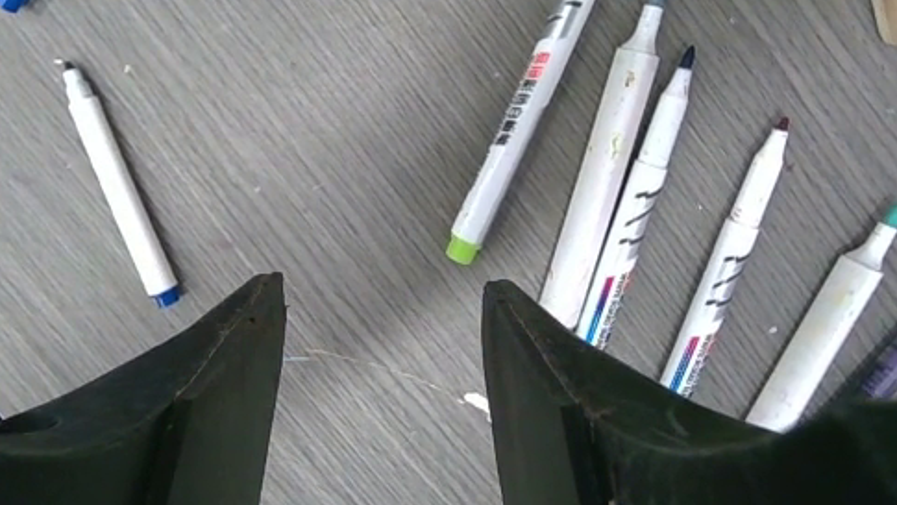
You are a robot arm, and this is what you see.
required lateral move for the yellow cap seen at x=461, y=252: Right.
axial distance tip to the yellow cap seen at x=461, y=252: 0.051 metres.
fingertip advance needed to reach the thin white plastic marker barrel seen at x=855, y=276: 0.040 metres.
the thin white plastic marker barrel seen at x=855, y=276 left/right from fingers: Right: 0.141 metres.
